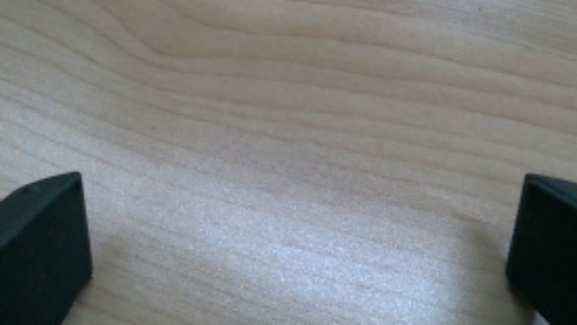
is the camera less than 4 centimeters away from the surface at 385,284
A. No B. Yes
A
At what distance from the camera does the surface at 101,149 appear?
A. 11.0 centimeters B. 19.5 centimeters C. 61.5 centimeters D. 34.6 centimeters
A
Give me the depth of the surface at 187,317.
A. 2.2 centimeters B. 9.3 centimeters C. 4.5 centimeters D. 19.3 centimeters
B
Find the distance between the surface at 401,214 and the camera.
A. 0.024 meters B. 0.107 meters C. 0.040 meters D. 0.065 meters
B
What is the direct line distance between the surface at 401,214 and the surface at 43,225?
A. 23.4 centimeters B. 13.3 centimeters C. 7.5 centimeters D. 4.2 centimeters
C
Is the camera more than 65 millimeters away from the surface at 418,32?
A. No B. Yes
B
